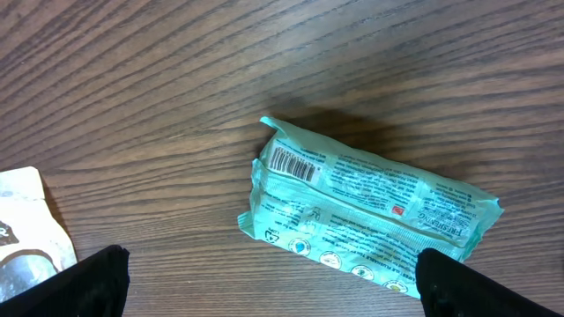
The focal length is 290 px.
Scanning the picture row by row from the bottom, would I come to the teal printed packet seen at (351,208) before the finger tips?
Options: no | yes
no
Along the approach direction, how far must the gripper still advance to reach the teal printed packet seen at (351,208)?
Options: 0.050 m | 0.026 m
0.050 m
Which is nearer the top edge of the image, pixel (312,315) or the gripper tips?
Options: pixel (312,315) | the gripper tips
the gripper tips
